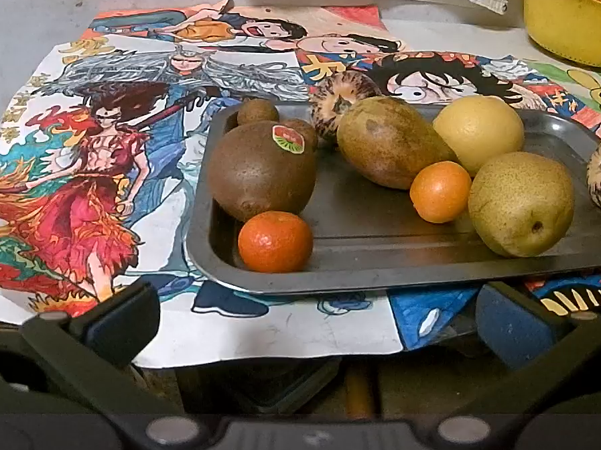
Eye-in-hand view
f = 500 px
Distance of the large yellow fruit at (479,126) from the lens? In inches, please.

Its depth is about 12 in.

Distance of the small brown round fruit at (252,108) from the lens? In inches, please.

Its depth is about 14 in.

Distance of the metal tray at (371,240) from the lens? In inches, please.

Its depth is about 10 in.

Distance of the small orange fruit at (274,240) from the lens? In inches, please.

Its depth is about 9 in.

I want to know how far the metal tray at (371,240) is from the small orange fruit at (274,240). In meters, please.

Roughly 0.07 m.

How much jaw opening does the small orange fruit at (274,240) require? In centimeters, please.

The small orange fruit at (274,240): about 3 cm.

